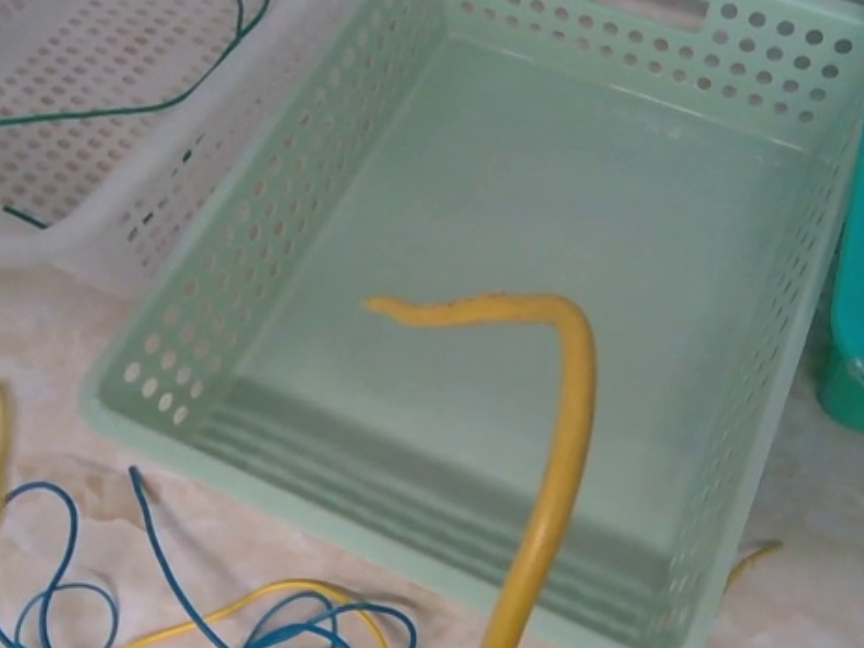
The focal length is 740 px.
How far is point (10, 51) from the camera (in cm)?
44.9
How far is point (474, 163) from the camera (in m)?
0.421
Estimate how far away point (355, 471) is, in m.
0.357
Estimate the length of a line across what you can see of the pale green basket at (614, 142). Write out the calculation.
True size ≈ 25.0 cm
Edge pixels: (271, 128), (794, 366)
Apparent size = sqrt((794 - 271)^2 + (366 - 128)^2) = 575 px
